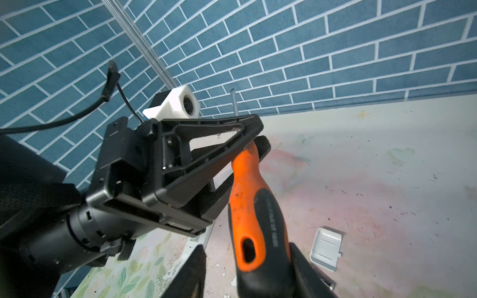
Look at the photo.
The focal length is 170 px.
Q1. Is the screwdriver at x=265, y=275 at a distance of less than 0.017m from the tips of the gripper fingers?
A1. no

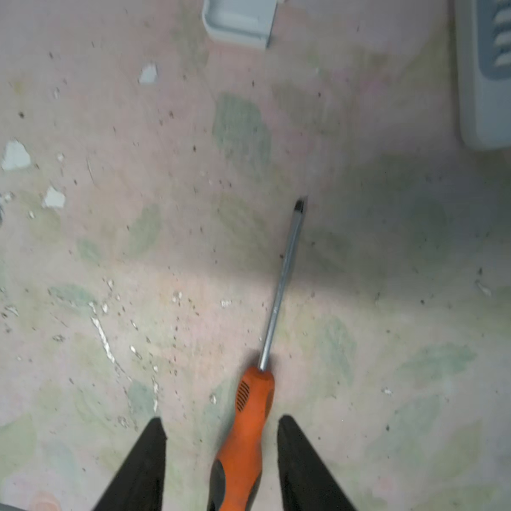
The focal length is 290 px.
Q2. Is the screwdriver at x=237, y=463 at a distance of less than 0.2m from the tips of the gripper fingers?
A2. yes

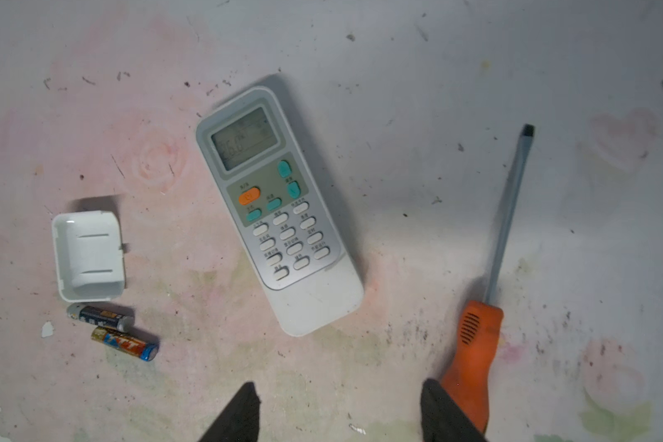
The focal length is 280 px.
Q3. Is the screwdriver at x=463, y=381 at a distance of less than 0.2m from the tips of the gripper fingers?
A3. yes

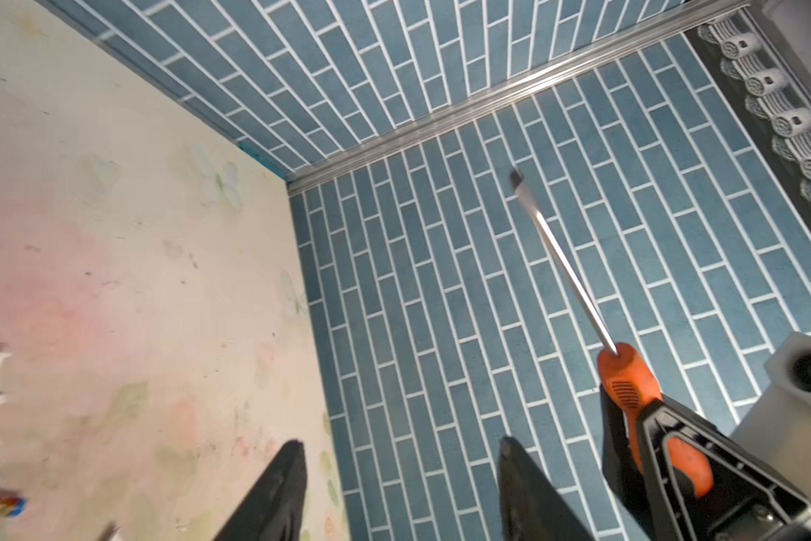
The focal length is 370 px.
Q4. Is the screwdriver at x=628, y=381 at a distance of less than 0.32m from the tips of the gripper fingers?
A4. yes

